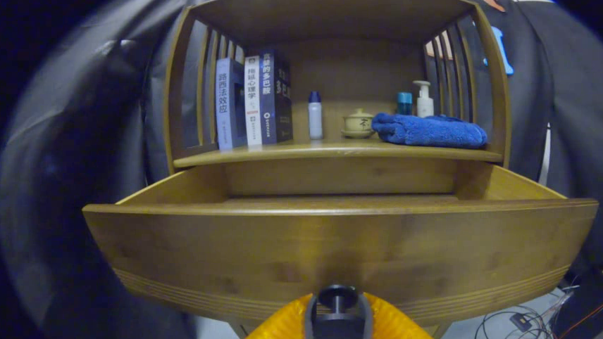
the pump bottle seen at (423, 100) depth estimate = 510 mm
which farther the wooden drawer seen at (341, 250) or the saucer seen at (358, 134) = the saucer
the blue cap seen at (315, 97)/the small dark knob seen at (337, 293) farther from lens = the blue cap
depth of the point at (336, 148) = 305 mm
